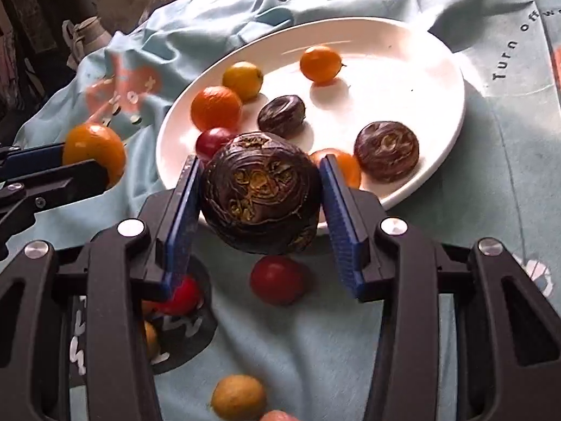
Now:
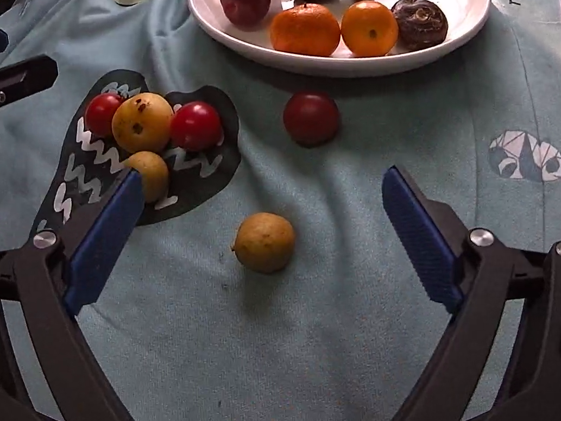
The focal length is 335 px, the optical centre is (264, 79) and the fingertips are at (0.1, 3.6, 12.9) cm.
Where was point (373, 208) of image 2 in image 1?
[335, 368]
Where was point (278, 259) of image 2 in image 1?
[247, 416]
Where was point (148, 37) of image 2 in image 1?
[127, 199]
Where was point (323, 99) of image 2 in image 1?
[285, 265]
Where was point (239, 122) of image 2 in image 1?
[212, 289]
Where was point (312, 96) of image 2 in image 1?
[274, 264]
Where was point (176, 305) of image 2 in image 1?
out of view
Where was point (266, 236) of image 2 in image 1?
[235, 399]
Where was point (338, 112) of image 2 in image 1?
[306, 270]
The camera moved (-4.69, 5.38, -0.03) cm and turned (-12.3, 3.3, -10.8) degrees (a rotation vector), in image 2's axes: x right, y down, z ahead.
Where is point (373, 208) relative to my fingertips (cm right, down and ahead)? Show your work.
In image 1: (335, 368)
Lens distortion: significant, but it mostly cancels in the depth
Corrected for the turn = (335, 368) rotated by (12.3, -3.3, 10.8) degrees = (266, 265)
Disparity in x = 266 - 373 = -107 px
Pixels from centre = 266 - 264 = 2 px
Depth = (focal length * move right - pixels from centre * move ahead) / disparity = (335 * (-4.69) - 2 * (-0.03)) / (-107) = (-1571.15 - (-0.06)) / (-107) = -1571.09 / (-107) = 14.7 cm
Right of the camera: about 5.3 cm
Down from the camera: about 6.2 cm
From the fingertips = (right, down, depth) - fingertips = (5.3, 6.2, 14.7) - (0.1, 3.6, 12.9) = (5.2, 2.6, 1.8) cm
Between the fingers? no
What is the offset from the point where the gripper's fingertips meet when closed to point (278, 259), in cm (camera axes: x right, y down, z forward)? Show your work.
In image 1: (247, 416)
Lens distortion: too large to triangulate
Depth by eye: about 12.6 cm
Right of the camera: about 0.6 cm
Down from the camera: about 7.6 cm
From the fingertips = (right, down, depth) - fingertips = (0.6, 7.6, 12.6) - (0.1, 3.6, 12.9) = (0.5, 4.0, -0.3) cm
Between the fingers? no
